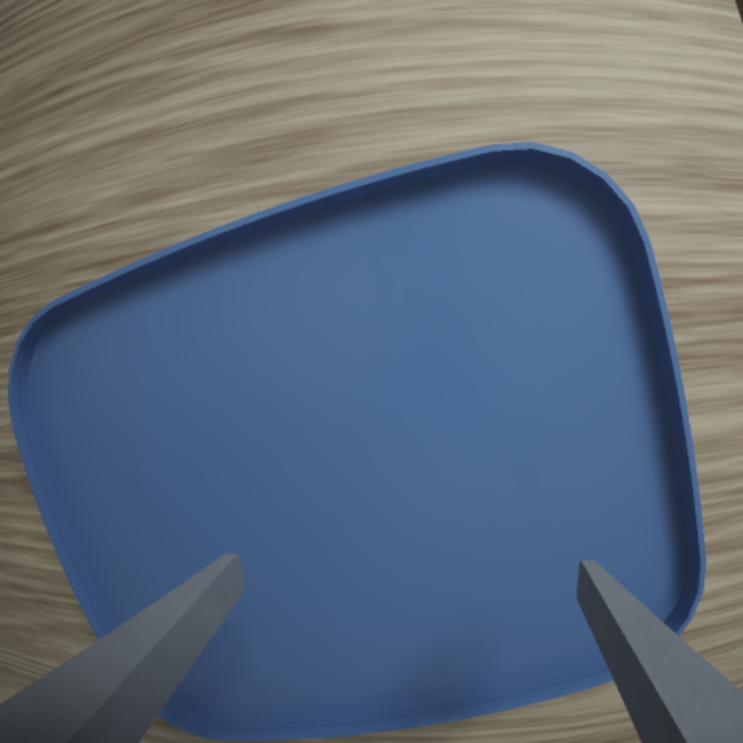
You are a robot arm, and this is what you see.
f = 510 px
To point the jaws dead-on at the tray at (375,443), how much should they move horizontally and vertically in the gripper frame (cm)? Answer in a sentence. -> I'd say 1.3 cm to the left and 2.6 cm up.
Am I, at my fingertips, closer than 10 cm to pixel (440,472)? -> Yes
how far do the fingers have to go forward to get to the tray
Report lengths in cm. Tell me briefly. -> Close to 4.7 cm.
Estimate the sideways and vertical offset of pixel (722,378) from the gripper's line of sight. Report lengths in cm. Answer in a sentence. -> Move 11.2 cm to the right and 4.7 cm up to align with pixel (722,378).
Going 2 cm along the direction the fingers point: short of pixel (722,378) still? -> Yes
